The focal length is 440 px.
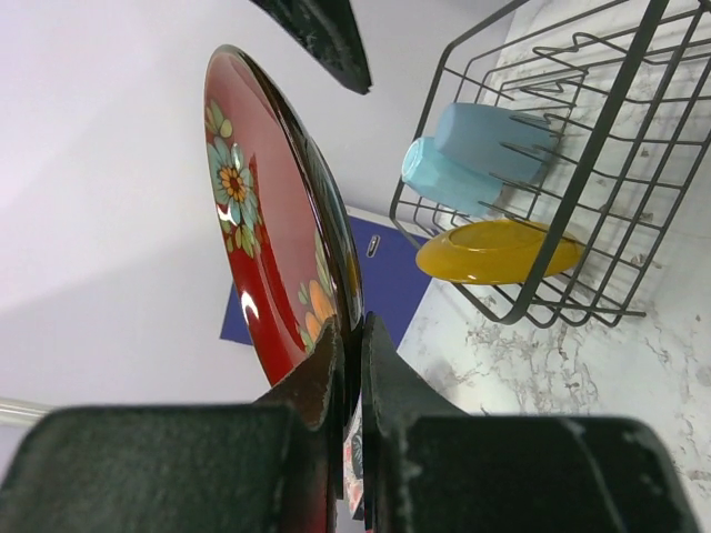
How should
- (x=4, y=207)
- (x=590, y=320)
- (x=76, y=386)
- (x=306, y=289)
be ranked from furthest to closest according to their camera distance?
(x=76, y=386)
(x=4, y=207)
(x=590, y=320)
(x=306, y=289)

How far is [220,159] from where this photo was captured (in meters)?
0.219

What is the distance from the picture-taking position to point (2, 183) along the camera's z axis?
25.41 inches

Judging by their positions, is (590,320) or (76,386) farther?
(76,386)

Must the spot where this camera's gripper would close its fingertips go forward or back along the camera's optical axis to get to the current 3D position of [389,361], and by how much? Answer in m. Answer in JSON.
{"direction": "back", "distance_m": 0.051}

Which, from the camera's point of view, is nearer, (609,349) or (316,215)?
(316,215)

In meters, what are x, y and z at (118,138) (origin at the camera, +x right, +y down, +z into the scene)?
(-0.366, -0.195, 0.648)

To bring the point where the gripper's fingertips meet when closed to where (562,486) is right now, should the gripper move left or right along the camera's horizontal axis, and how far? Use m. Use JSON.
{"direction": "right", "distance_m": 0.016}

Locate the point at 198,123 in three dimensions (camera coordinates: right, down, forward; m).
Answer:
(-0.249, -0.220, 0.659)

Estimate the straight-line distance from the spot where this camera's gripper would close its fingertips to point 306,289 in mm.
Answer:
38

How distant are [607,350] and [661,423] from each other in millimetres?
70

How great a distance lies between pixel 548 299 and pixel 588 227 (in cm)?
7.9

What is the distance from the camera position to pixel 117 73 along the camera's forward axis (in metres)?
0.622

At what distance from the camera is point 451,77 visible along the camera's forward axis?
70.1 cm

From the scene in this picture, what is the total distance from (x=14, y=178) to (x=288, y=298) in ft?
2.206

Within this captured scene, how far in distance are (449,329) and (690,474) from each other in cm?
37.3

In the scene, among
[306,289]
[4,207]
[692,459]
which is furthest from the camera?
[4,207]

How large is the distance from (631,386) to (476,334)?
239 millimetres

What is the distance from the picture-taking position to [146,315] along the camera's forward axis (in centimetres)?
73.8

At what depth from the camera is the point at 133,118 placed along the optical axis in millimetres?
642

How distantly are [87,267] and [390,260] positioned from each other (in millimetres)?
492

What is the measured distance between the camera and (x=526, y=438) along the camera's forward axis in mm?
33

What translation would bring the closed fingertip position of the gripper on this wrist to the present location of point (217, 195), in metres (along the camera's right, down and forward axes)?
(-0.078, -0.058, 0.089)

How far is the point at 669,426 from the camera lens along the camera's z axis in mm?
281

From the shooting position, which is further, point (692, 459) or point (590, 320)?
point (590, 320)

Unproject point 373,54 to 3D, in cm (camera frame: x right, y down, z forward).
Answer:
(1.8, -33.0, 67.0)

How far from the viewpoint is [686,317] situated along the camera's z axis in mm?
290
